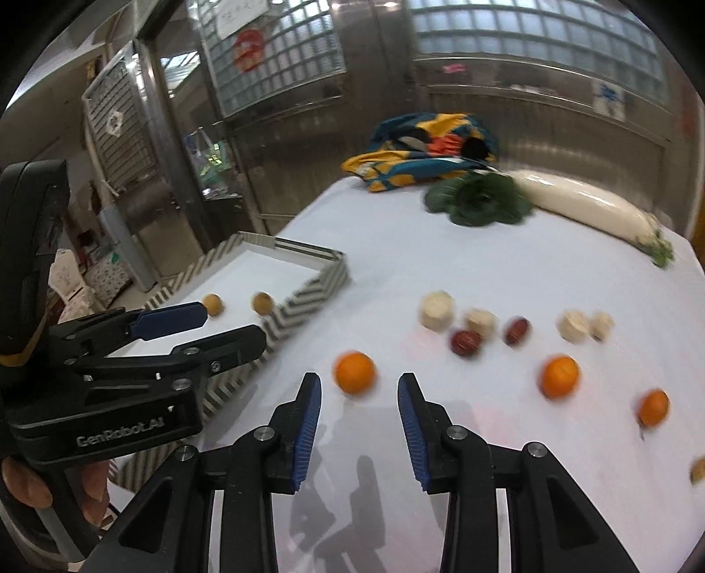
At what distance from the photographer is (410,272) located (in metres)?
0.299

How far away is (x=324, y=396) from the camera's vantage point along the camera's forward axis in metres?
0.207

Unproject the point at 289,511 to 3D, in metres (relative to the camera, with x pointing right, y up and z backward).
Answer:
(-0.044, -0.133, -0.143)

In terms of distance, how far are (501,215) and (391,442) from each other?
35.2 cm

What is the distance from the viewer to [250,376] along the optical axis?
0.755ft

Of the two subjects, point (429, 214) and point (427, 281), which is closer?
point (427, 281)

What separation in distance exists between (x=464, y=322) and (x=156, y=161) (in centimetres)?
201.9

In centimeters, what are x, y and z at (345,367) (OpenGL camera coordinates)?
(-0.6, -3.9, -19.4)

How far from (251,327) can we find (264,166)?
1.048 meters

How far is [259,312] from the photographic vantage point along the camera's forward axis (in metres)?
0.280

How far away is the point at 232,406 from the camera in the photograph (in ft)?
0.696

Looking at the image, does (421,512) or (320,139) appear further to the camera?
(320,139)

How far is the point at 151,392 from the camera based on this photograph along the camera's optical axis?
6.6 cm

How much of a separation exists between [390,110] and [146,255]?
241.2cm

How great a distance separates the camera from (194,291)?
0.363 metres

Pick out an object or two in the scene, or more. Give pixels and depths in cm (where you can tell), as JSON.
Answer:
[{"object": "colourful bag", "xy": [424, 150]}, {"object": "white radish", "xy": [591, 207]}, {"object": "small brown fruit", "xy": [696, 470]}, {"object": "leafy green vegetable", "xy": [480, 198], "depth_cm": 35.4}]

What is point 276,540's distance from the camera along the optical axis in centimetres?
12.7

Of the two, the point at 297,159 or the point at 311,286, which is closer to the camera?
the point at 311,286
